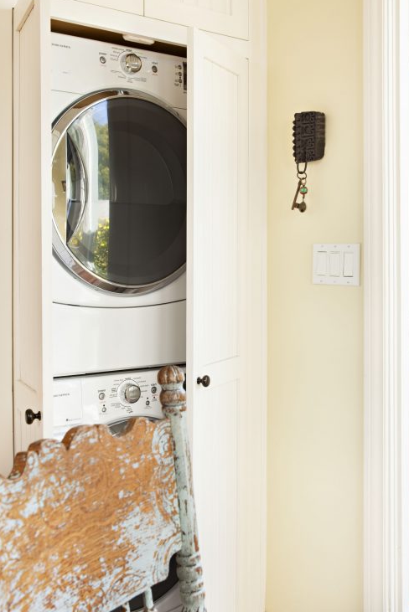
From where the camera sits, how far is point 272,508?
99.1 inches

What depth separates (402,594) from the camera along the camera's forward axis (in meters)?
2.12

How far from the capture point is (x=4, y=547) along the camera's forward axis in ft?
2.67

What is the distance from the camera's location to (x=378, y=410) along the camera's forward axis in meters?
2.17

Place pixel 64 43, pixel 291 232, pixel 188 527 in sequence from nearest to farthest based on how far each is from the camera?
pixel 188 527
pixel 64 43
pixel 291 232

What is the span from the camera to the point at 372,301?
2.18 m

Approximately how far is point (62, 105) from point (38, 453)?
4.47ft

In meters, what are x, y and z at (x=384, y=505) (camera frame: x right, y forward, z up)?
(0.51, 2.15, -0.56)

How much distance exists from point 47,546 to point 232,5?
6.61 feet

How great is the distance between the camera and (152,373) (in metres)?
2.28

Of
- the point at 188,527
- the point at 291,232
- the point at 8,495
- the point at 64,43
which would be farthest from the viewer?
the point at 291,232

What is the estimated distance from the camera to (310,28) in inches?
93.8

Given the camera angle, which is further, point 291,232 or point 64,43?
point 291,232

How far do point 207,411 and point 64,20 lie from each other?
1.14m

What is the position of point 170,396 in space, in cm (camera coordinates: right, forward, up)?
(-5, 106, -13)

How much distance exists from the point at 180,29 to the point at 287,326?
3.16 ft

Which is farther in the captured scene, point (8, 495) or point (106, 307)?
point (106, 307)

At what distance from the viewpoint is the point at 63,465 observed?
2.98ft

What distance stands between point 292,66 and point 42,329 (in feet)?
4.16

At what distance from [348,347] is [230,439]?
1.53 ft

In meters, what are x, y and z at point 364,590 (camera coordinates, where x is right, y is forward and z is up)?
(0.47, 2.20, -0.83)

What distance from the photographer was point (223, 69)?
7.60 ft

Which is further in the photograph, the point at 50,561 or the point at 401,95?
the point at 401,95
